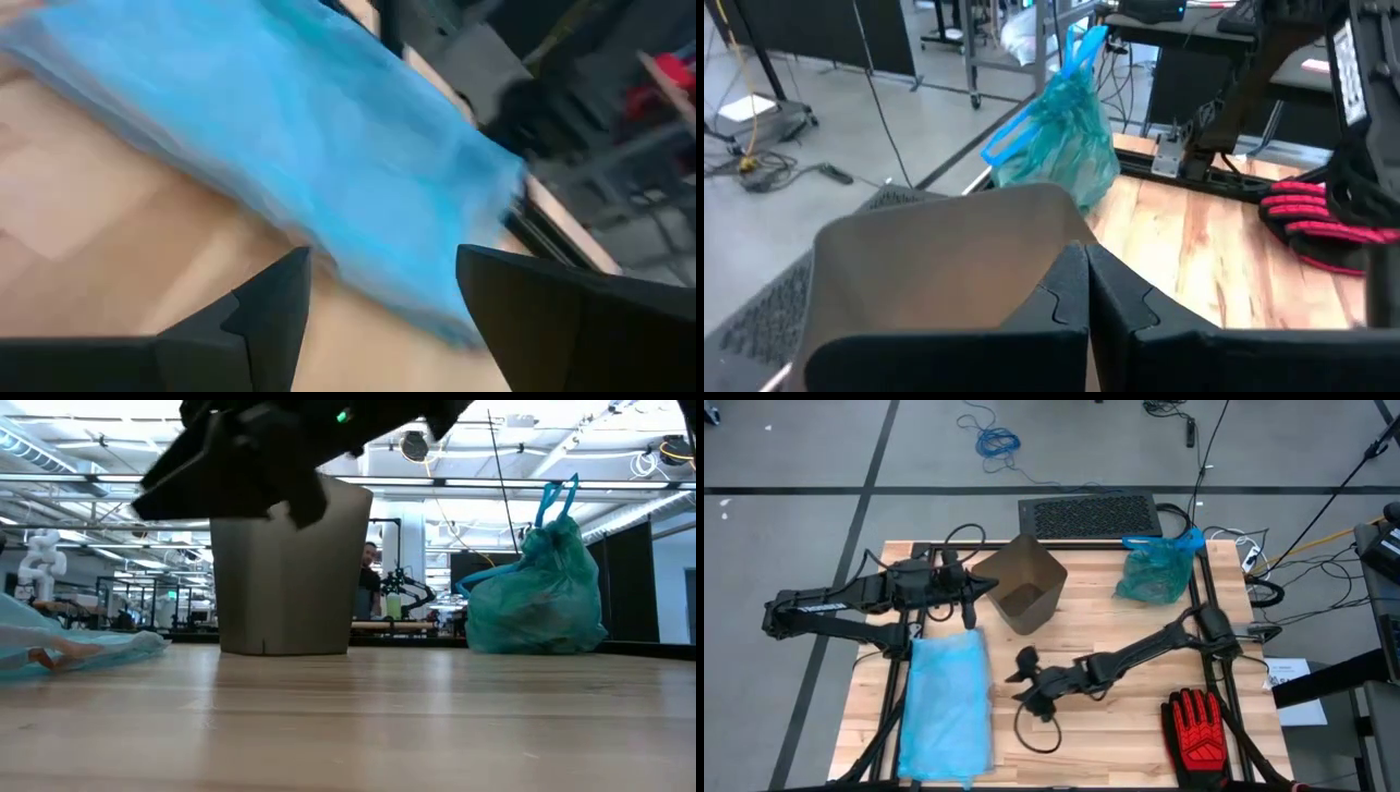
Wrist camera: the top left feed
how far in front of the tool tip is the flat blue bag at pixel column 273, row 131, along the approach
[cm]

17.1

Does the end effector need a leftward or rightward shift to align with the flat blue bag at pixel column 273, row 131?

left

